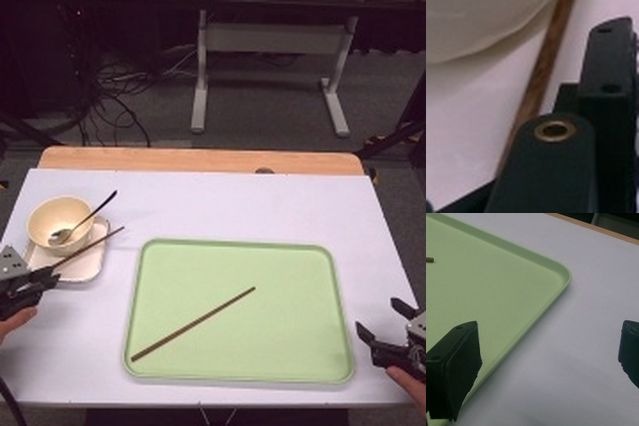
> What's the distance to point <627, 57> from the camera position, in inches?
3.7 inches.
> please estimate depth for point <555, 87>
I need it in inches.
6.9 inches.
> Tell me how far it is between point <555, 87> and point <544, 151>. I need it in inches.
4.1 inches.
> is point <622, 112> further away than 1 inch from cam
Yes or no?
Yes.
> In terms of distance from the camera, does point <526, 40> exceed point <566, 174>? Yes or no?
Yes.
> Which one is more distant from the lens: point <544, 151> or point <557, 49>?
Point <557, 49>.
